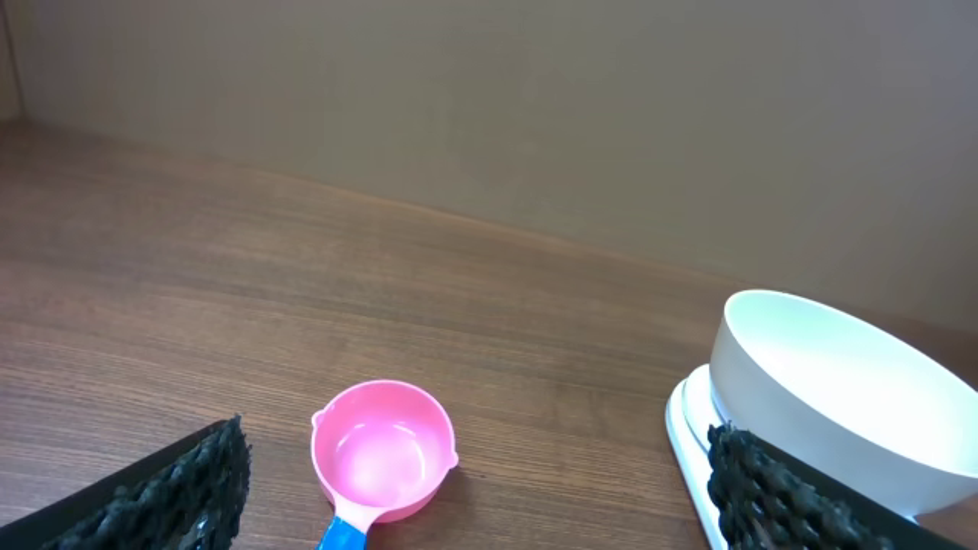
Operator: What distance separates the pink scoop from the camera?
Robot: 287 mm.
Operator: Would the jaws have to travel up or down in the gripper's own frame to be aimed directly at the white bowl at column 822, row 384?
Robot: Down.
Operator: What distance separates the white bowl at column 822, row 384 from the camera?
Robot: 382 mm.
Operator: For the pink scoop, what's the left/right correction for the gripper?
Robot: Left: 62 mm.
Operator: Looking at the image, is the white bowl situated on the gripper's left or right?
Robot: Right.
